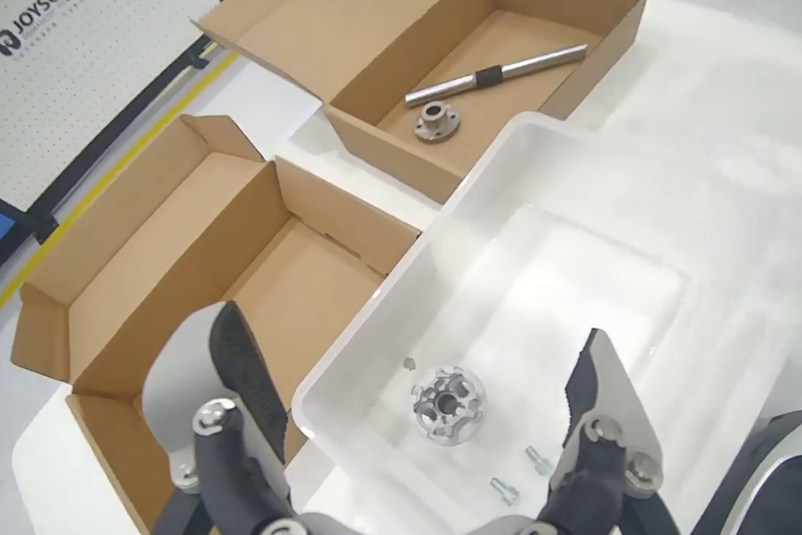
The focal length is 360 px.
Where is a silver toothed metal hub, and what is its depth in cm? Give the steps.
Location: (448, 398)
Opposite edges: (421, 428), (478, 380)
Size in the image = √((478 − 421)² + (428 − 380)²) = 75 px
Actual size ≈ 5.9 cm
Distance from the camera = focal length × actual size ÷ size in the image = 360 × 5.9 ÷ 75 = 28.3 cm
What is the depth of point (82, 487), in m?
0.386
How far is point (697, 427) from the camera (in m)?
0.249
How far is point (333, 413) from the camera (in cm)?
28.4
